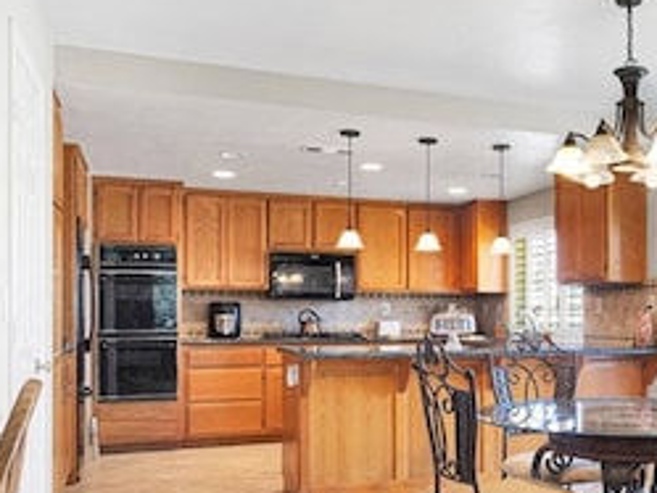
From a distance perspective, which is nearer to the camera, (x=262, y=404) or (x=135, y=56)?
(x=135, y=56)

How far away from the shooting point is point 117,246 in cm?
724

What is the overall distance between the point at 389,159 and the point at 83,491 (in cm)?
301

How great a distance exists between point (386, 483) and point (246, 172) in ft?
10.1

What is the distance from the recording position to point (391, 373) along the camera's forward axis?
4833 mm

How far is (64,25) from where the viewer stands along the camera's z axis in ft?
13.5

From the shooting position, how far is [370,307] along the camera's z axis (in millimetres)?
8501

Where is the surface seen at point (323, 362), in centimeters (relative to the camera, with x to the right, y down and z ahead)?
(-1, 67, 476)

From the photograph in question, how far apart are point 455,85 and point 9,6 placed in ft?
7.87

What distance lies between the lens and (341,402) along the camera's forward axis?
481 centimetres

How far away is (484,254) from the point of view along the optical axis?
25.4 ft

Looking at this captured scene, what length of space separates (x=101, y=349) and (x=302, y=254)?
1.96 m

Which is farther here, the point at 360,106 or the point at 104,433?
the point at 104,433

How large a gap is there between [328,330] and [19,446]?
22.4 ft

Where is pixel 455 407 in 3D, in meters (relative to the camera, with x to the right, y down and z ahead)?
(0.45, 0.57, 2.81)

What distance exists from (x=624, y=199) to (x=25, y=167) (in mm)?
3562

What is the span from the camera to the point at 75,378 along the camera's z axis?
18.9 ft

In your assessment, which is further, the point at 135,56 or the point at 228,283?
the point at 228,283

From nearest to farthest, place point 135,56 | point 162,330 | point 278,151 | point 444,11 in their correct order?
point 444,11
point 135,56
point 278,151
point 162,330

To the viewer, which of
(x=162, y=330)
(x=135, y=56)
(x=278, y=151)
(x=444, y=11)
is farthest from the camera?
(x=162, y=330)

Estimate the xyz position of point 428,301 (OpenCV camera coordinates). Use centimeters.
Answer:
(108, 59, 863)

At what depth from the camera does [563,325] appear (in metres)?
6.79

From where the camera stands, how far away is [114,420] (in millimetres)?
7076
